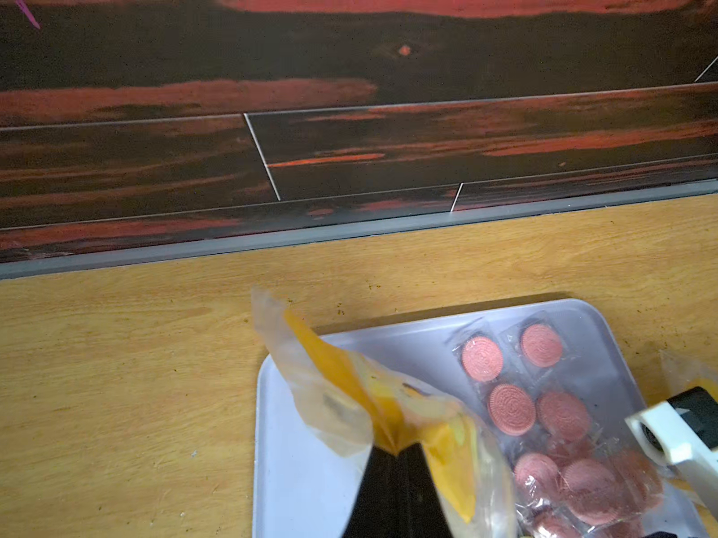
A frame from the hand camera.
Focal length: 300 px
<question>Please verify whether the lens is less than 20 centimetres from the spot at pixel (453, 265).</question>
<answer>no</answer>
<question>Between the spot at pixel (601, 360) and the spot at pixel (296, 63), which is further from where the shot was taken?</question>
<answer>the spot at pixel (601, 360)</answer>
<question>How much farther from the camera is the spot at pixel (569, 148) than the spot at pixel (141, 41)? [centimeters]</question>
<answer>approx. 12.4 centimetres</answer>
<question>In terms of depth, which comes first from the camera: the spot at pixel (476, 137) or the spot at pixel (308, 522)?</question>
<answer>the spot at pixel (308, 522)</answer>
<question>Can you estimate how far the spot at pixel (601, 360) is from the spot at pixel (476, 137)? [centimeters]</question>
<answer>approx. 26.5 centimetres</answer>
